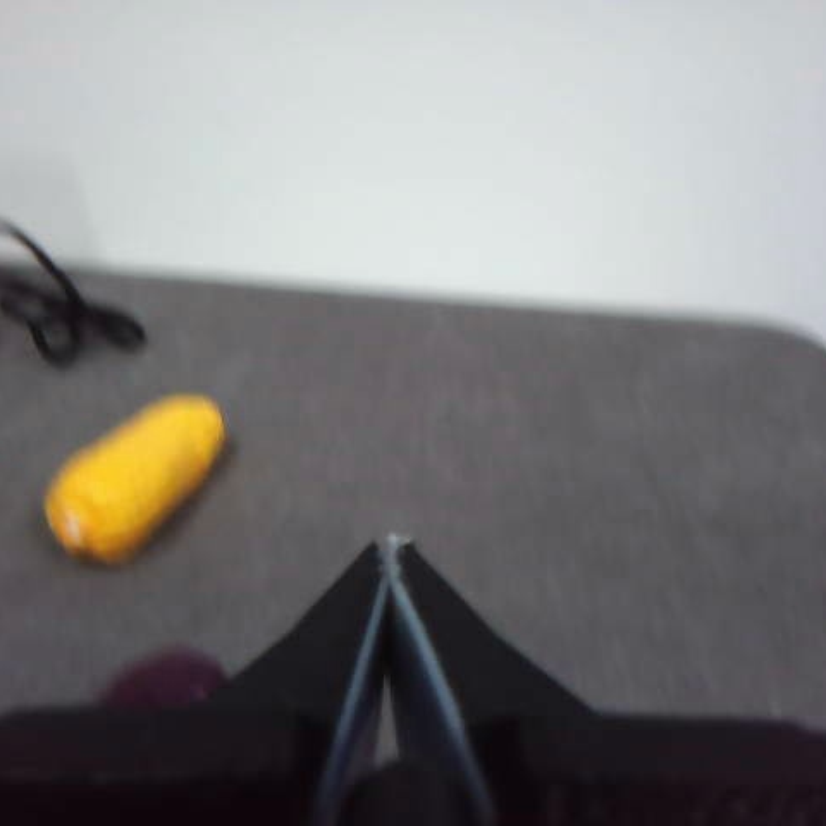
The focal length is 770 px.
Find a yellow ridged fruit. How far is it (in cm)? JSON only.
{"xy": [119, 486], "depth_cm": 35.3}
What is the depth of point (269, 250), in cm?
77.1
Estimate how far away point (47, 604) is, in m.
0.332
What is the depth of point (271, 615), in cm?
33.7
